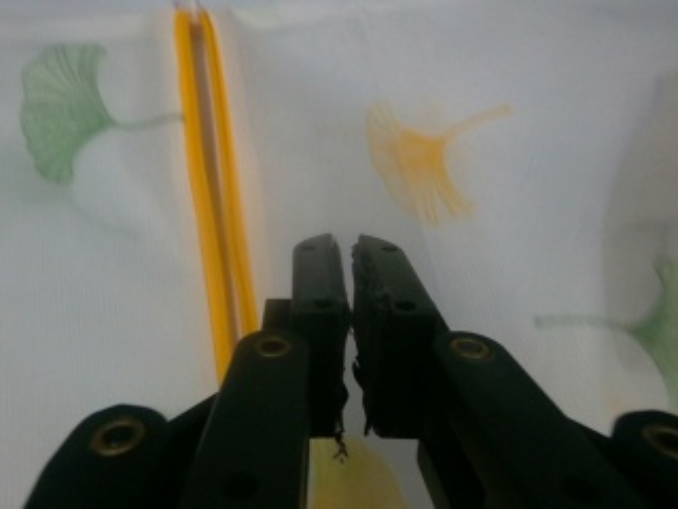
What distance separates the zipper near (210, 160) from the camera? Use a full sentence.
The zipper near (210, 160) lies at roughly 0.172 m from the camera.
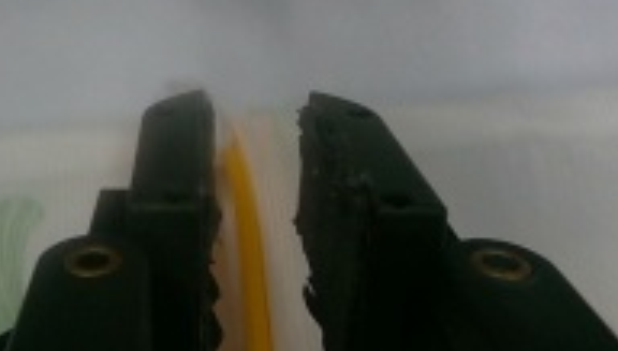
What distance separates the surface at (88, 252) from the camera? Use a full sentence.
The surface at (88, 252) lies at roughly 0.071 m from the camera.
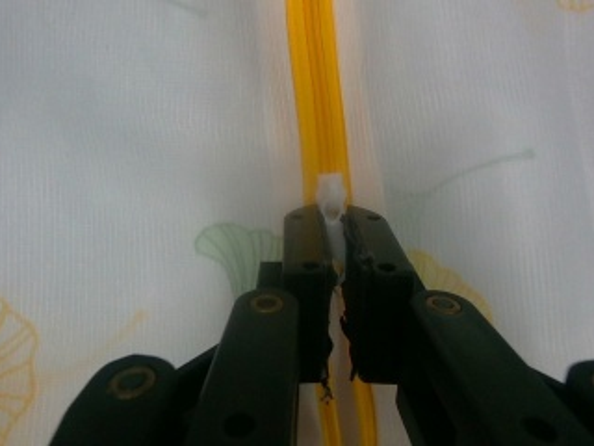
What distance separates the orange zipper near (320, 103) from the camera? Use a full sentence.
The orange zipper near (320, 103) lies at roughly 0.112 m from the camera.
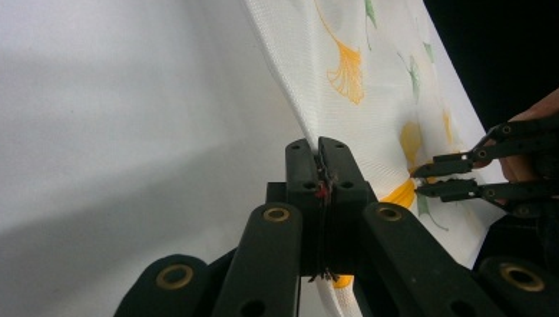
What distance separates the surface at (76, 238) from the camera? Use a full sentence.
The surface at (76, 238) lies at roughly 0.095 m from the camera.
